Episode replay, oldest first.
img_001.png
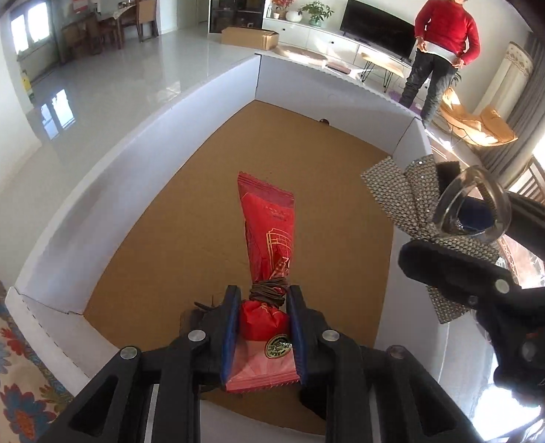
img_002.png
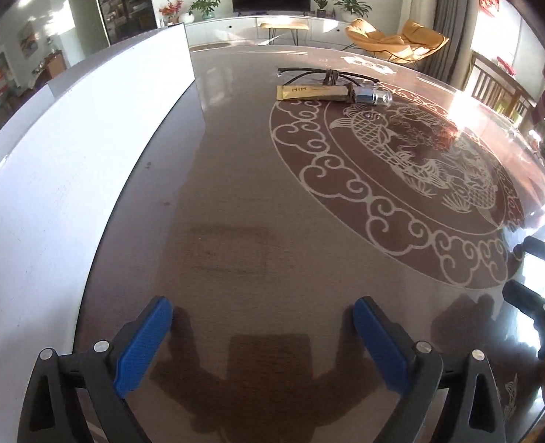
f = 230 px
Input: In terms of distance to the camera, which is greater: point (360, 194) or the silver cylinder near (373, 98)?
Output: The silver cylinder near (373, 98)
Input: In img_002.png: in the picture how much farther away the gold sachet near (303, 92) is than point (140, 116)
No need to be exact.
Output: 2in
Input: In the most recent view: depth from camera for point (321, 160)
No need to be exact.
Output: 7in
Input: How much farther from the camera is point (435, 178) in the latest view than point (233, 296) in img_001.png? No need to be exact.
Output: 3in
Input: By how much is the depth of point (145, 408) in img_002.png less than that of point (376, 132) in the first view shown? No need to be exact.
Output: 11in
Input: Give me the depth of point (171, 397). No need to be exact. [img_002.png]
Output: 3in
